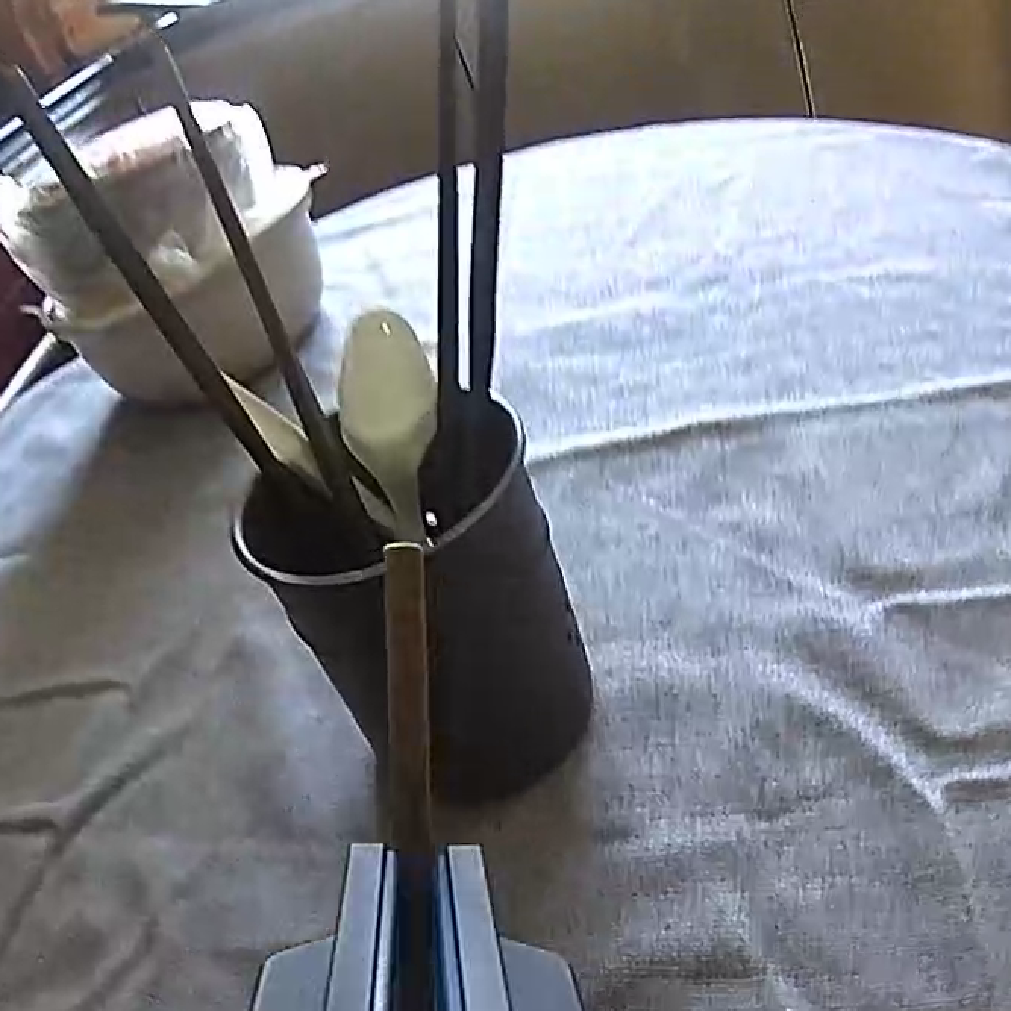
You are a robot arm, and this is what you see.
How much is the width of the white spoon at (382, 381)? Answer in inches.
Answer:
1.1 inches
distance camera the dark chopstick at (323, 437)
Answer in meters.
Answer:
0.264 meters
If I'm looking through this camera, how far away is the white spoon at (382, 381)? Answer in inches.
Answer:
10.3 inches
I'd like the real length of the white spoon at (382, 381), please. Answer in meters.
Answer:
0.056 meters
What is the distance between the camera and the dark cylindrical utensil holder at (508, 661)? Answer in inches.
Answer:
9.8 inches
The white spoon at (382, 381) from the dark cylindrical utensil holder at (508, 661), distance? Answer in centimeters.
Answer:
8.7 centimeters
